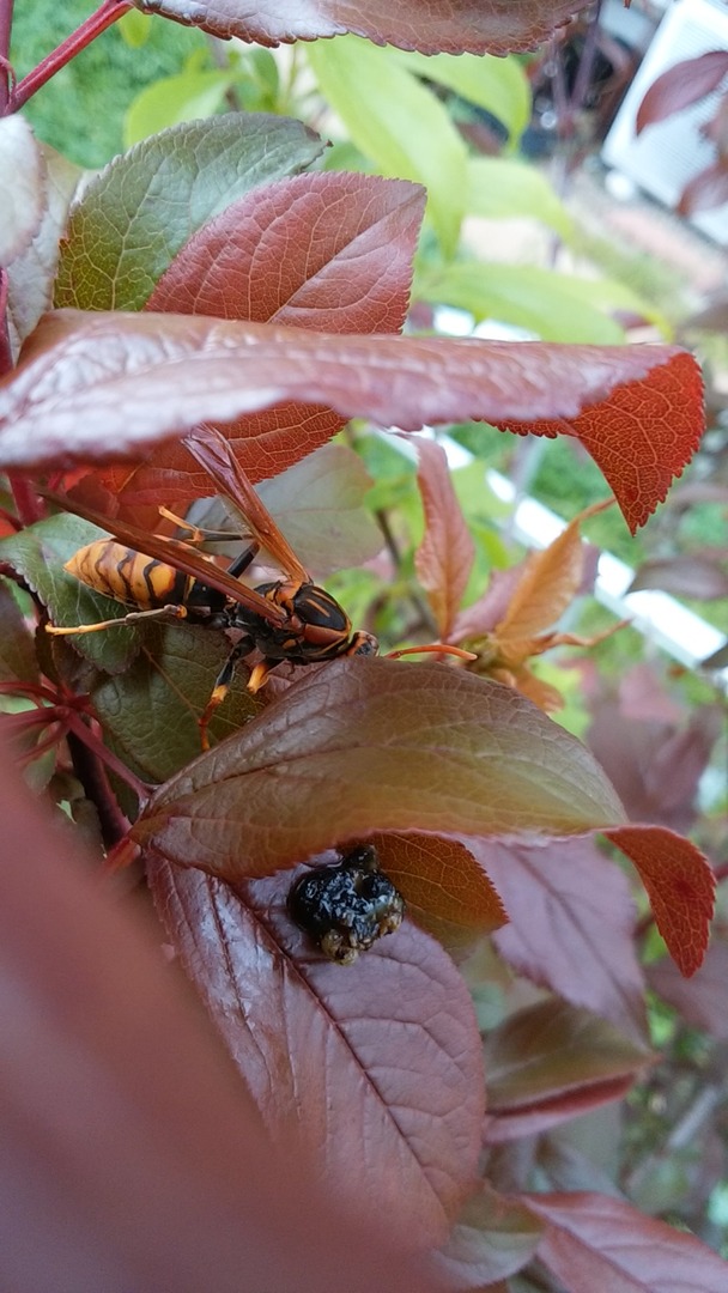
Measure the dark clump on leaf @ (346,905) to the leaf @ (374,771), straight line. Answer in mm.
13 millimeters
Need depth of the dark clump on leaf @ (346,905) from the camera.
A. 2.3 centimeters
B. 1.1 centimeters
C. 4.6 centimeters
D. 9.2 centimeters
D.
